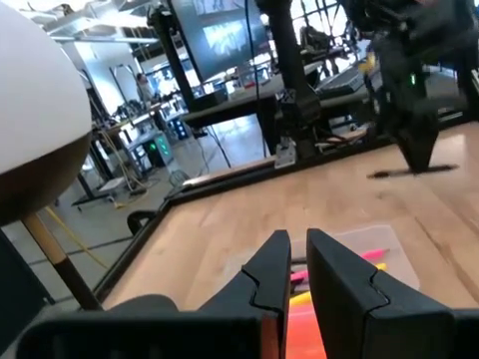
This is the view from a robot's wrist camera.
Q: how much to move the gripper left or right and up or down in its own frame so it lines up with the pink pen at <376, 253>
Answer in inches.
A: right 5.1 in, down 6.6 in
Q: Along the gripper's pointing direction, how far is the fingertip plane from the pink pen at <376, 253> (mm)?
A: 257 mm
